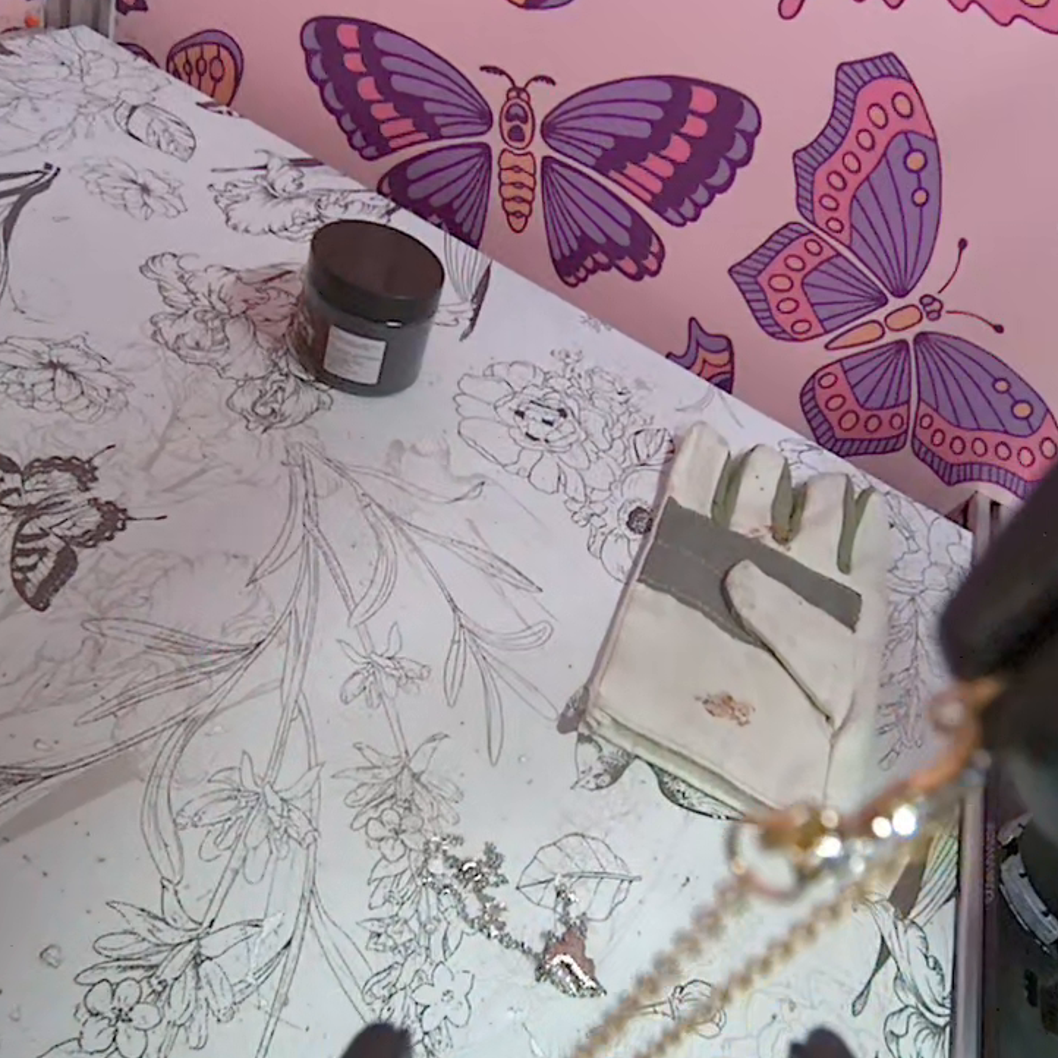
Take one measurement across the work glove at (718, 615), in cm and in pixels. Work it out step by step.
Physical span ≈ 13.9 cm
Opposite edges: (628, 584), (880, 672)
Apparent span = √((880 - 628)² + (672 - 584)²) = 267 px
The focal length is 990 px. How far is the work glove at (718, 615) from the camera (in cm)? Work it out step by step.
Distance = focal length · physical span / apparent span = 990 · 13.9 / 267 = 51.5 cm
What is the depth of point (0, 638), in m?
0.35
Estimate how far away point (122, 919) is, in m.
0.30
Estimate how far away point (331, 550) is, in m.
0.44
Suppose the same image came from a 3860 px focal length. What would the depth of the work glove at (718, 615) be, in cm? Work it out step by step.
Distance = focal length · physical span / apparent span = 3860 · 13.9 / 267 = 201.0 cm
